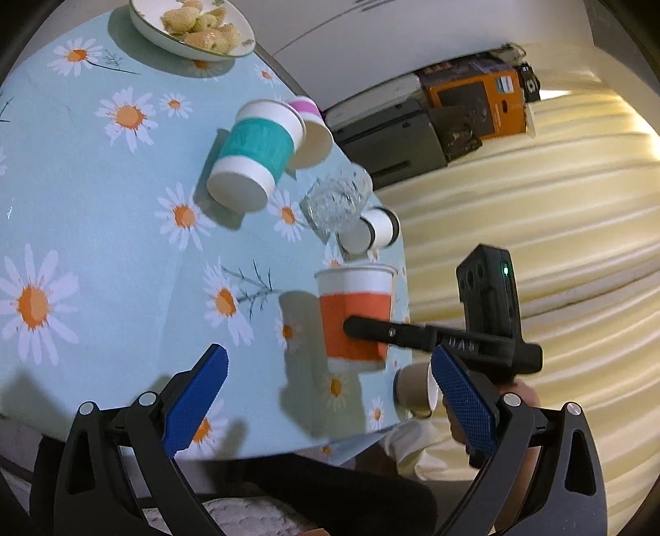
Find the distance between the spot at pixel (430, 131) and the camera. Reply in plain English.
Its depth is about 98.2 cm.
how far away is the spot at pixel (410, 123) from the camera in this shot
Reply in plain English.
Estimated at 101.0 cm.
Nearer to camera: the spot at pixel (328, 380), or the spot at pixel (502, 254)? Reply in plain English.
Should be the spot at pixel (502, 254).
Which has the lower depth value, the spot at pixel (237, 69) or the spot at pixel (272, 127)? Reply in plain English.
The spot at pixel (272, 127).
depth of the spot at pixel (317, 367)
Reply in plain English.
It's roughly 27.2 cm from the lens.
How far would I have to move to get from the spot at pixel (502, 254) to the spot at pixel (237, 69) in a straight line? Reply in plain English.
Around 38.5 cm, point to point.
